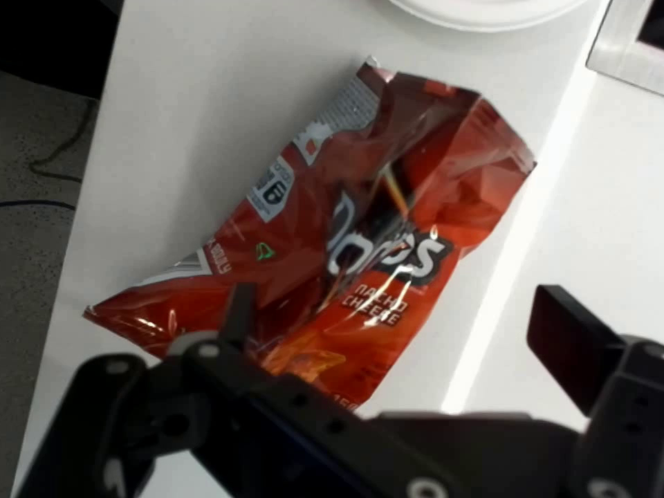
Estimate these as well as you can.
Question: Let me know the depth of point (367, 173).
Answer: 157 millimeters or so.

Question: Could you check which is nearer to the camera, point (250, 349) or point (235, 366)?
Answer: Point (235, 366), by the look of it.

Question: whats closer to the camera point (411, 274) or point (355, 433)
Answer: Point (355, 433), by the look of it.

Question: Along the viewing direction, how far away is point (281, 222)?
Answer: Its depth is about 202 millimeters.

